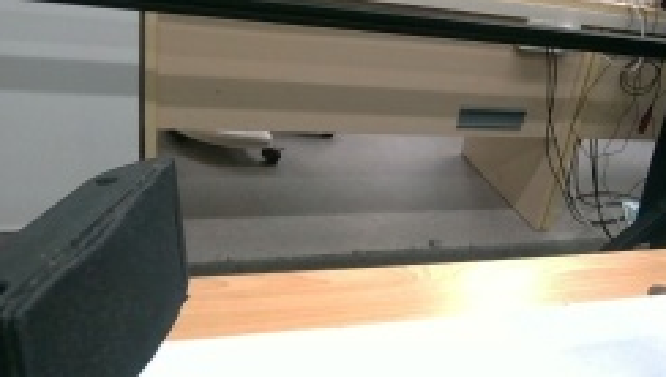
<question>For this image, determine the depth of the surface at column 91, row 299.
a. 13.8 centimetres b. 7.2 centimetres c. 3.8 centimetres</question>
<answer>b</answer>
<question>How far into the scene is the surface at column 334, row 20, counting from the camera?
a. 49.5 centimetres b. 106.6 centimetres</question>
<answer>b</answer>
<question>Give the depth of the surface at column 593, row 345 relative to the camera.
a. 11.2 centimetres b. 45.5 centimetres c. 91.7 centimetres d. 22.6 centimetres</question>
<answer>b</answer>
<question>Next, the distance between the surface at column 312, row 348 and the surface at column 241, row 36.
a. 49.7 centimetres b. 107.7 centimetres</question>
<answer>b</answer>
<question>distance the surface at column 593, row 345 and the surface at column 503, row 80
a. 224.5 centimetres b. 122.7 centimetres c. 36.7 centimetres d. 67.1 centimetres</question>
<answer>b</answer>
<question>Camera distance of the surface at column 312, row 348?
a. 28.6 centimetres b. 13.0 centimetres c. 19.3 centimetres d. 42.6 centimetres</question>
<answer>d</answer>
<question>Report the depth value at the surface at column 503, row 80.
a. 590.1 centimetres b. 305.1 centimetres c. 157.7 centimetres</question>
<answer>c</answer>
